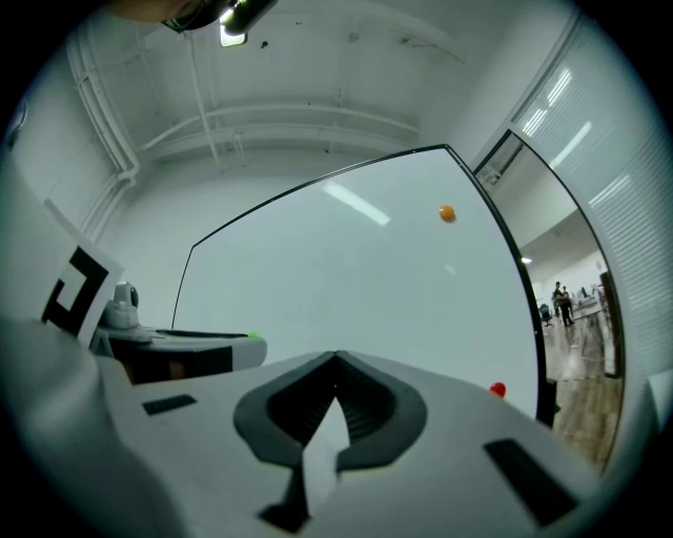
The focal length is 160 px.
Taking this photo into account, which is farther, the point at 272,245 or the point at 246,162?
the point at 246,162

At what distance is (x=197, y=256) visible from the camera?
0.597 metres

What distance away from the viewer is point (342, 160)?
1769 mm

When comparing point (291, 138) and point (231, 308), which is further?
point (291, 138)

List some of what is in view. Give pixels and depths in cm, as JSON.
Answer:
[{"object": "orange magnet", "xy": [447, 213], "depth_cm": 25.5}]

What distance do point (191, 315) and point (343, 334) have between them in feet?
1.912

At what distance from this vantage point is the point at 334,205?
0.371 meters

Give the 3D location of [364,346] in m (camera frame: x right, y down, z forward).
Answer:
(0.043, 0.121, 0.238)

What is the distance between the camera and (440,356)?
191 millimetres

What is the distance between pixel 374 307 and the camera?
25.4cm

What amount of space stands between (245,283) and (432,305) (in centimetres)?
42.9

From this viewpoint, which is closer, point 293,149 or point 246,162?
point 246,162

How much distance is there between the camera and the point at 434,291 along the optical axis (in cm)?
22.7

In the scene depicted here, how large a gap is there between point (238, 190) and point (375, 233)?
62.54 inches

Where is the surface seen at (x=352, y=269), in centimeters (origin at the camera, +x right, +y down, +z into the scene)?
(2.9, -0.2, 29.4)

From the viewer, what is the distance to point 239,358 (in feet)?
0.327

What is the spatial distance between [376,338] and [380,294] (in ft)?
0.236

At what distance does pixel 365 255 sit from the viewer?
294mm
